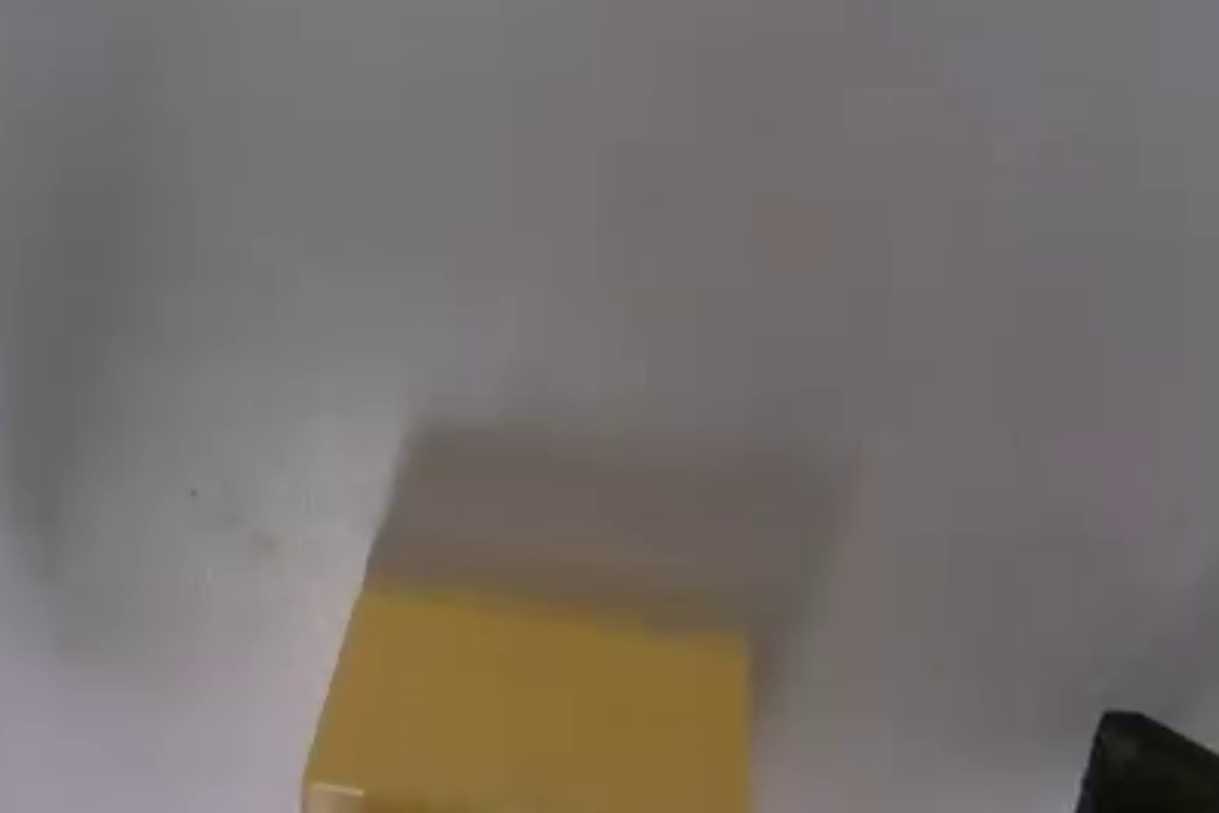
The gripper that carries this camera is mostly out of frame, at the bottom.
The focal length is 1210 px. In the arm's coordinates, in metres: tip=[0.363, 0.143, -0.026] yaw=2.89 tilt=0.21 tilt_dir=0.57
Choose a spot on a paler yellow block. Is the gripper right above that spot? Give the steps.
Paler yellow block: at (531, 774)
Where the gripper would land: (511, 792)
Error right in the picture ≈ 0.003 m
Error up in the picture ≈ 0.010 m
Picture right, in the arm's axes = (cos(yaw), sin(yaw)) = (cos(2.89), sin(2.89)) = (-0.969, 0.249)
Picture up, in the arm's axes = (-sin(yaw), cos(yaw)) = (-0.249, -0.969)
Move = error right * picture right + error up * picture up = 0.003 * (-0.969, 0.249) + 0.010 * (-0.249, -0.969) = (-0.005, -0.009) m
Target = tip + move = (0.363, 0.143) + (-0.005, -0.009) = (0.358, 0.134) m
Distance to move = sqrt((-0.005)^2 + (-0.009)^2) = 0.010 m
Lined up (within 0.02 m)? 0.010 < 0.02, so yes
